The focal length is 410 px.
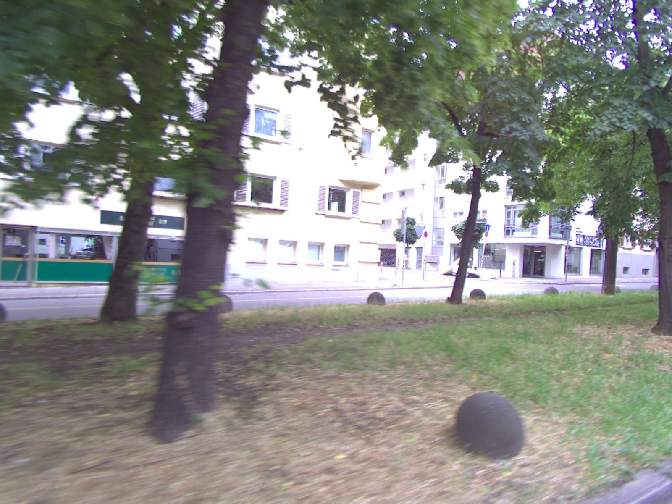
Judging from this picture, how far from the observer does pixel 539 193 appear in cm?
1164

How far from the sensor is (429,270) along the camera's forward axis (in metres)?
31.0

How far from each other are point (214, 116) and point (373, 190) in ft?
63.7

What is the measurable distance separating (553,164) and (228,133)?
13.0 metres

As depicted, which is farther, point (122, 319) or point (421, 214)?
point (421, 214)

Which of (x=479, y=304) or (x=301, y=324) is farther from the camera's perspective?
(x=479, y=304)

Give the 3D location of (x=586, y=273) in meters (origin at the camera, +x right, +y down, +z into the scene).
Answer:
(19.84, 1.66, 32.66)

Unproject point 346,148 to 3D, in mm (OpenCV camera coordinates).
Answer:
(111, -1075, 4480)

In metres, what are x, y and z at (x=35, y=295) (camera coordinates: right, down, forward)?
(-9.08, 1.26, 12.48)

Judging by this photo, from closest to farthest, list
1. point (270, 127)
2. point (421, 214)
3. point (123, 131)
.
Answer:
1. point (270, 127)
2. point (123, 131)
3. point (421, 214)

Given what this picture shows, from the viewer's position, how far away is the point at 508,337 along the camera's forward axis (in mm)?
6368

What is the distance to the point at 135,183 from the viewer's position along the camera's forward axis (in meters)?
3.82

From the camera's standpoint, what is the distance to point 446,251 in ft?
121

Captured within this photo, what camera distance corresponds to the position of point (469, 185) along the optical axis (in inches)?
442

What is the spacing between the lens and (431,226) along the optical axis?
129 feet

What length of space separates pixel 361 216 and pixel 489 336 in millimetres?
15536

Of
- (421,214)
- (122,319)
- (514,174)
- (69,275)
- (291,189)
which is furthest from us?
(421,214)

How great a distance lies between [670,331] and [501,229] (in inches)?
999

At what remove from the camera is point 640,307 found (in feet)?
32.8

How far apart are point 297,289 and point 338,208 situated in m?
9.51

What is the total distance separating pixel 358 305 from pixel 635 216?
345 inches

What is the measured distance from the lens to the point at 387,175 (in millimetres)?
47043

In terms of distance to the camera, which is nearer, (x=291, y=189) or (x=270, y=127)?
(x=270, y=127)
